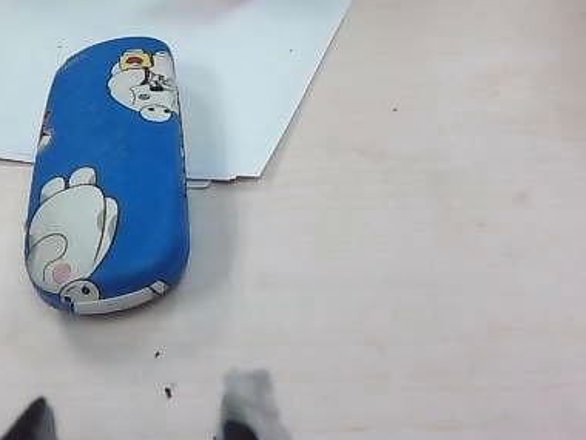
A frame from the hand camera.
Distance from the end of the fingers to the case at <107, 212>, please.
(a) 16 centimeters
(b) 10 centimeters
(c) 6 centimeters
(a) 16 centimeters

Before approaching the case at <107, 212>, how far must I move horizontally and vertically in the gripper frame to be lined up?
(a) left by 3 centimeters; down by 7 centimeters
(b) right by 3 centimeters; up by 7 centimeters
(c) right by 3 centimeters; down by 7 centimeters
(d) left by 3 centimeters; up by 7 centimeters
(a) left by 3 centimeters; down by 7 centimeters

